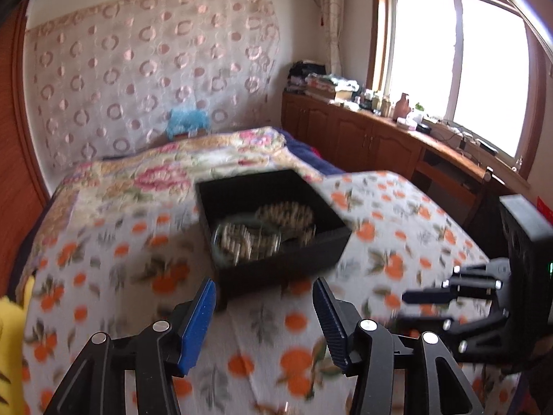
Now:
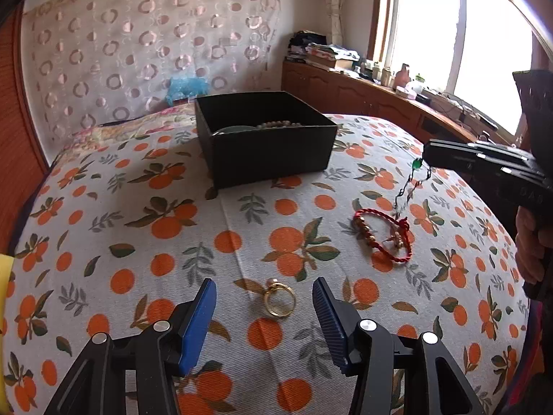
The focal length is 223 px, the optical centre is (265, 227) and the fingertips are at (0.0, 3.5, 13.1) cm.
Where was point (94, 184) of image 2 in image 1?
[93, 275]
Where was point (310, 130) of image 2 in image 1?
[325, 244]
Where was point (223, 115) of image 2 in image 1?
[226, 200]
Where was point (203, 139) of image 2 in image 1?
[205, 233]
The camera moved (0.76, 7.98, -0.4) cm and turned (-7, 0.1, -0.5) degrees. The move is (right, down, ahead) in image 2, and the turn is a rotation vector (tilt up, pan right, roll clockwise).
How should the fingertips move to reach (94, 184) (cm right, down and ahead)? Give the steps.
Same point in image 1: (93, 275)
Lens distortion: too large to triangulate
Depth ≈ 20.4 cm
Right of the camera ≈ -20.4 cm
Down from the camera ≈ -5.2 cm
From the fingertips = (right, down, depth) - fingertips = (-20.4, -5.2, 20.4) - (0.0, 3.5, 13.1) = (-20.4, -8.7, 7.3) cm
Is that point where the fingertips would close? no
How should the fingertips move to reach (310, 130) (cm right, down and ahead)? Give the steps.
Same point in image 1: (325, 244)
Lens distortion: too large to triangulate
Depth ≈ 18.9 cm
Right of the camera ≈ 4.2 cm
Down from the camera ≈ -9.0 cm
From the fingertips = (right, down, depth) - fingertips = (4.2, -9.0, 18.9) - (0.0, 3.5, 13.1) = (4.2, -12.5, 5.8) cm
Is that point where the fingertips would close? no
